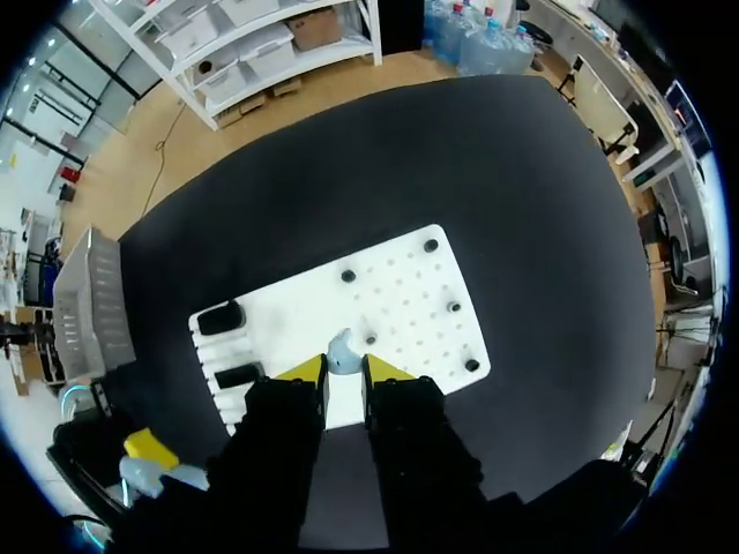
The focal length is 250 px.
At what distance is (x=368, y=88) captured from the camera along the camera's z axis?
113.1cm

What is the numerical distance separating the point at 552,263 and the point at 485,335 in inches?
4.62

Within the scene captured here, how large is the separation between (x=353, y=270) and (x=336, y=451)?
19.7 centimetres

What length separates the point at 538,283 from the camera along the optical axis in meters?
0.207

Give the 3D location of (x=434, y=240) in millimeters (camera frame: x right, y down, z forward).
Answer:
(71, -26, 209)

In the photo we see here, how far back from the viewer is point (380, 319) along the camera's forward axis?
216 mm

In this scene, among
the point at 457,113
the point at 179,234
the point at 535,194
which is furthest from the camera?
the point at 179,234

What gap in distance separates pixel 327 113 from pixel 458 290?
0.847ft

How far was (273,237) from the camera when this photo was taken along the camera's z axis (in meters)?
0.246

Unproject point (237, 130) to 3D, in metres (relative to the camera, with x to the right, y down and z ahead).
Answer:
(-0.720, -0.849, 1.197)

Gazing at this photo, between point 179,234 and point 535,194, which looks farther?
point 179,234

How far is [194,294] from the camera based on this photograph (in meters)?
0.249

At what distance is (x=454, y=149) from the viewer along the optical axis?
9.29 inches

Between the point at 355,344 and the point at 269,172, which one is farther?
the point at 269,172

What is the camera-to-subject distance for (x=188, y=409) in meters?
0.230

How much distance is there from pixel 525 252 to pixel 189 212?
40.9 cm

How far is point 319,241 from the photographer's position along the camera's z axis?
239mm

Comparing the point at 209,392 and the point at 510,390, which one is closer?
the point at 510,390

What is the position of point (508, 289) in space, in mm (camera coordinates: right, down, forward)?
(155, 20, 211)

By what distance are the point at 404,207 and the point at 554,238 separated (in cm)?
18.4

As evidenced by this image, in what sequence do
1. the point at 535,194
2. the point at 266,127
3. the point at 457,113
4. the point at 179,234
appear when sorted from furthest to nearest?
1. the point at 266,127
2. the point at 179,234
3. the point at 457,113
4. the point at 535,194

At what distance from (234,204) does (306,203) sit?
3.63 inches

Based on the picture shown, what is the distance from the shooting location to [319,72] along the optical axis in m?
1.196
